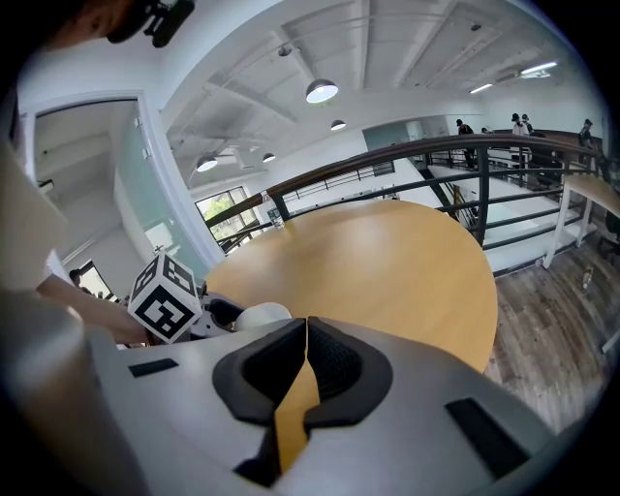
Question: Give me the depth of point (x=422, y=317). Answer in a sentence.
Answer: Point (x=422, y=317) sits about 164 mm away.

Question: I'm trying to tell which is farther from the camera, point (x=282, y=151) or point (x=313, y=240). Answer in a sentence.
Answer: Point (x=282, y=151) is farther.

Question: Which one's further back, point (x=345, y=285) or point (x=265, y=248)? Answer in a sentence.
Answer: My answer is point (x=265, y=248).

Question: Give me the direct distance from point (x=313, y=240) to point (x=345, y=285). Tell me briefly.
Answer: roughly 265 mm

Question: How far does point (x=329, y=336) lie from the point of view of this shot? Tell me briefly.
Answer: Somewhere near 72 mm.

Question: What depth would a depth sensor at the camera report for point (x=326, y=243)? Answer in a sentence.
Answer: Point (x=326, y=243) sits about 465 mm away.

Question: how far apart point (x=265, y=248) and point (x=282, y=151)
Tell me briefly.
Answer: About 6635 mm, straight-line.

